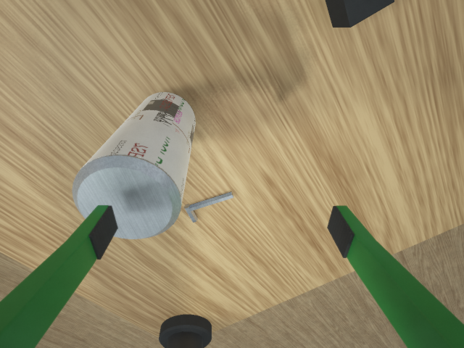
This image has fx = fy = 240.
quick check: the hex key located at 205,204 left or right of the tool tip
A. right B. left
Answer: B
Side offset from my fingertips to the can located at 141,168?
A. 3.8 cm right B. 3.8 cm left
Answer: B
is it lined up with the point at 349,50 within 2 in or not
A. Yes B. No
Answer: B
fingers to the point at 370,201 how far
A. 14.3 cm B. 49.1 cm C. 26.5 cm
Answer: C
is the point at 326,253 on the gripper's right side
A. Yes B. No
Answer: A
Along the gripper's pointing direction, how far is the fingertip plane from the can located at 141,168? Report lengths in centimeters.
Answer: 1.1 cm
